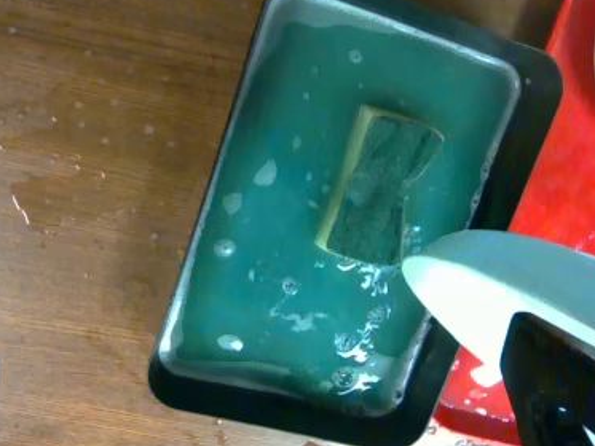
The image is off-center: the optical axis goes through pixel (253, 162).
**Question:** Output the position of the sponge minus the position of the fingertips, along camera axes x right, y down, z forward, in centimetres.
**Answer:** (8.0, -1.9, 23.1)

